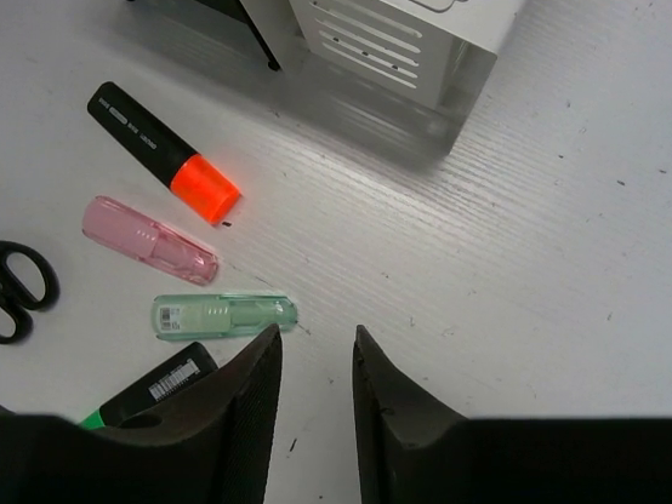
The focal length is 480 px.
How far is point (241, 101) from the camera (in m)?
0.280
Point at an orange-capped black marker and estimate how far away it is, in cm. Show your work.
Pixel: (172, 160)
Edges: (97, 92), (227, 210)
Apparent size = √((227 − 97)² + (210 − 92)²) = 176 px
Real size ≈ 10.6 cm
Distance from the camera = focal length × real size ÷ apparent size = 480 × 10.6 ÷ 176 = 28.9 cm
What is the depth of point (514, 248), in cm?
26.6
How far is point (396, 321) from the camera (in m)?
0.276
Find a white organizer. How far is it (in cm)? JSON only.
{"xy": [406, 38], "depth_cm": 17.8}
